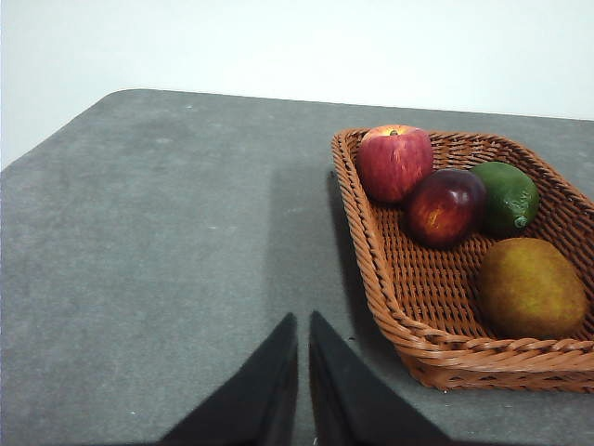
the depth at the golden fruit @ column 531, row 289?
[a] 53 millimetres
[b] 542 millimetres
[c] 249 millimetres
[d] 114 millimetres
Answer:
c
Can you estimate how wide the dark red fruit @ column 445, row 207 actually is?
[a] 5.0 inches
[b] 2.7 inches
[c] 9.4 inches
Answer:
b
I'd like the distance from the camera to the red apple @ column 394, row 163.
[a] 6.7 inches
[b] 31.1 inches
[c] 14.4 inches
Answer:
c
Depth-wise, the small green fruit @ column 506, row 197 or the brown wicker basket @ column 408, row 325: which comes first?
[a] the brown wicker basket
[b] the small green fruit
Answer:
a
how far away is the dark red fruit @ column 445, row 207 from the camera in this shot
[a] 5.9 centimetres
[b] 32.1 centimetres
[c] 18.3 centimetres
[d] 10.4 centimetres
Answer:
b
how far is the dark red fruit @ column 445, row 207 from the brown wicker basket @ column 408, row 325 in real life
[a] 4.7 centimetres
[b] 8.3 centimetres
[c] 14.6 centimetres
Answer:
c
